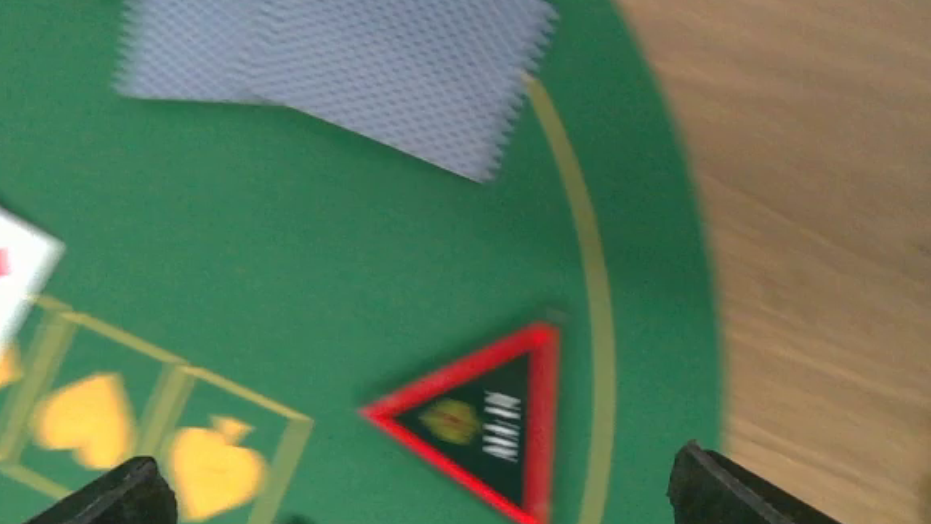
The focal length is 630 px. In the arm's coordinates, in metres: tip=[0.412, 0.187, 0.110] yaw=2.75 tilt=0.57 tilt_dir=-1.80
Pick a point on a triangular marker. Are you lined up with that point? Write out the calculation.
Triangular marker: pixel (486, 409)
Going straight down, the gripper lands at: (454, 417)
Error right in the picture ≈ 0.010 m
Error up in the picture ≈ 0.003 m
Picture right, in the arm's axes = (cos(yaw), sin(yaw)) = (cos(2.75), sin(2.75)) = (-0.924, 0.382)
Picture up, in the arm's axes = (-sin(yaw), cos(yaw)) = (-0.382, -0.924)
Move = error right · picture right + error up · picture up = 0.010 · (-0.924, 0.382) + 0.003 · (-0.382, -0.924) = (-0.010, 0.001) m
Goal = tip + move = (0.412, 0.187) + (-0.010, 0.001) = (0.402, 0.188) m
Distance to move = √((-0.010)² + 0.001²) = 0.010 m
Lined up (within 0.02 m)? 0.010 < 0.02, so yes
